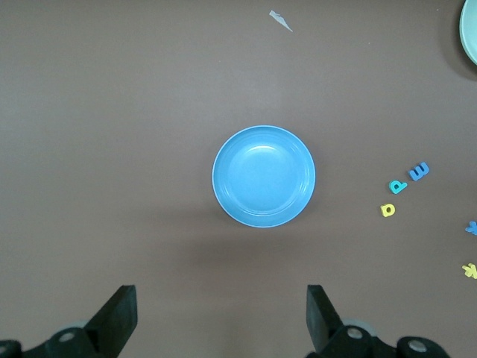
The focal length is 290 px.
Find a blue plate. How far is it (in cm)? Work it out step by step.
Position in the image: (264, 168)
Opposite edges: (212, 176), (314, 176)
Size in the image = 314 - 212 = 102 px
True size ≈ 19.5 cm
Depth = focal length × true size / size in the image = 290 × 19.5 / 102 = 55.4 cm
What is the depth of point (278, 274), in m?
0.603
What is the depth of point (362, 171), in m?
0.578
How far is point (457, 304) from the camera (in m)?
0.616
